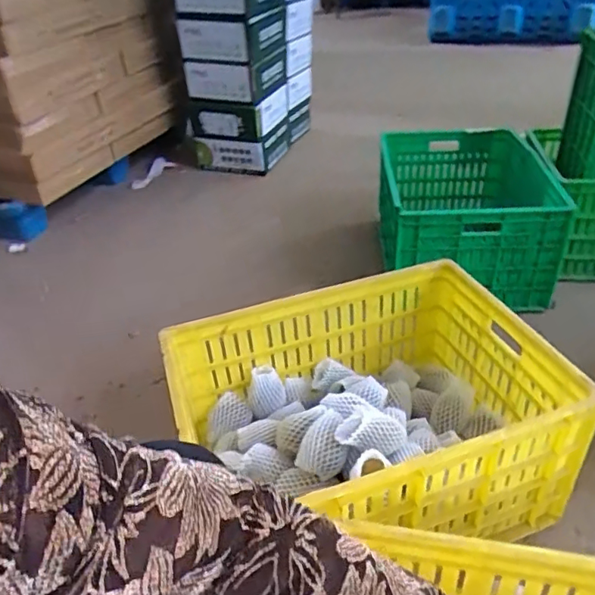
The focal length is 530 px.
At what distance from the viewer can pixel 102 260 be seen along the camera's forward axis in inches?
60.20

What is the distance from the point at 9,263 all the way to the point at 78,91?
1.804 ft

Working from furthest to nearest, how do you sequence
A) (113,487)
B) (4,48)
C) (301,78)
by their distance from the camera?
(301,78) > (4,48) > (113,487)

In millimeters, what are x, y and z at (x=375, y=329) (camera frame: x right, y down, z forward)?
(136, 56, 913)

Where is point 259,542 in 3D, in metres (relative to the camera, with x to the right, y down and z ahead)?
(-0.020, 0.131, 0.282)

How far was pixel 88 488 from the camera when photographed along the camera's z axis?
0.718ft

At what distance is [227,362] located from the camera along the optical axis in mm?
838

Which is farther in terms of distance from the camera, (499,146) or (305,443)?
(499,146)

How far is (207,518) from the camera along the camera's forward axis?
0.27 metres

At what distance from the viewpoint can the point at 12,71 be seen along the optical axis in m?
1.18

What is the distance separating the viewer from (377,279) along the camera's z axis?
85.6cm

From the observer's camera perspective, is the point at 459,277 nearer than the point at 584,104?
Yes

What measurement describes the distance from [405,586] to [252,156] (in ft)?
5.48

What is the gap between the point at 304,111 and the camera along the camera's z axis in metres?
2.12

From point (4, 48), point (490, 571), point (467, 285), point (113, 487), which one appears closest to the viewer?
point (113, 487)

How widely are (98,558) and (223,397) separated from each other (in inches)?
25.95

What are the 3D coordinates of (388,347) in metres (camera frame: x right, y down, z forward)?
(0.163, 0.089, 0.943)

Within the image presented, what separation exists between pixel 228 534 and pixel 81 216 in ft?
4.32

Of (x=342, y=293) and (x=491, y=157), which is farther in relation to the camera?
(x=491, y=157)

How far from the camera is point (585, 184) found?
3.670ft

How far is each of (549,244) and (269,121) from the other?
3.668ft

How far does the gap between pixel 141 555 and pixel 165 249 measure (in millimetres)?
1420

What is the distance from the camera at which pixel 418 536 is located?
0.50 metres
